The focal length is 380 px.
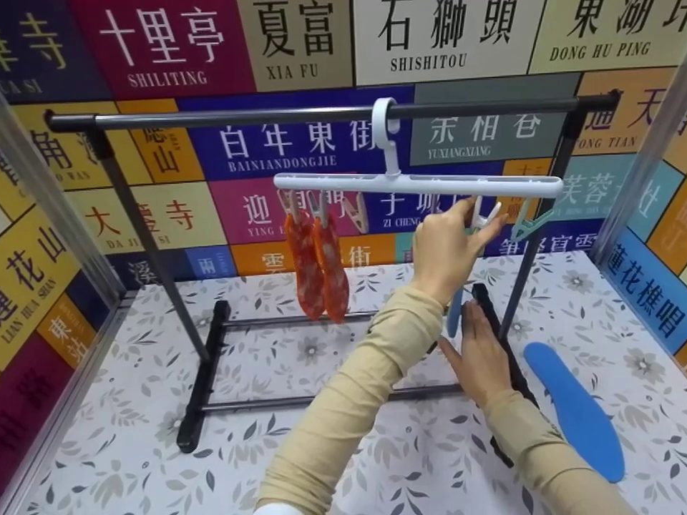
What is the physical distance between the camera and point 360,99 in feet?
2.22

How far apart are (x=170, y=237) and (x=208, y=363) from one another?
32.8 cm

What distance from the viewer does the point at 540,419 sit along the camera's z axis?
0.45 meters

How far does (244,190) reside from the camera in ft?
2.70

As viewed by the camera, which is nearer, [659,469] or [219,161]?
[659,469]

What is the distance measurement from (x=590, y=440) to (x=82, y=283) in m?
1.07

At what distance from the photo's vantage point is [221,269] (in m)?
0.96

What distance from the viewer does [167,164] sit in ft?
2.54

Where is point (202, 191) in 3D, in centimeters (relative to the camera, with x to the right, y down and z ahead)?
(-30.0, -14.0, 82.5)

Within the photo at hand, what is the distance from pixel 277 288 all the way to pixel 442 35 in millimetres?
624

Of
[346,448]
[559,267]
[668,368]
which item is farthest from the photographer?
[559,267]

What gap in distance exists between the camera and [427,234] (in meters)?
0.42

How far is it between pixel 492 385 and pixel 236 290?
63.1 centimetres

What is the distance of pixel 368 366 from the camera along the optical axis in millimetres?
380

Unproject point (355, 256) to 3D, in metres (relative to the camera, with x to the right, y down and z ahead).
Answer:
(0.030, -0.002, 0.941)

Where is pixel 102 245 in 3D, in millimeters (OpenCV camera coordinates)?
(-551, -28, 899)

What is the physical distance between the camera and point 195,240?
35.67 inches

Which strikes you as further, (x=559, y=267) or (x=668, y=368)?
(x=559, y=267)

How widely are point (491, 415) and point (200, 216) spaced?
0.70 metres

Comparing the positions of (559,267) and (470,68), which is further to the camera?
(559,267)

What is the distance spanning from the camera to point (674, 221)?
735 mm

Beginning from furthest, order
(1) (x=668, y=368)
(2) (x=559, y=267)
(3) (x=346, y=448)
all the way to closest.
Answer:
(2) (x=559, y=267)
(1) (x=668, y=368)
(3) (x=346, y=448)

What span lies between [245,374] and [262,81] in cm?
53.6
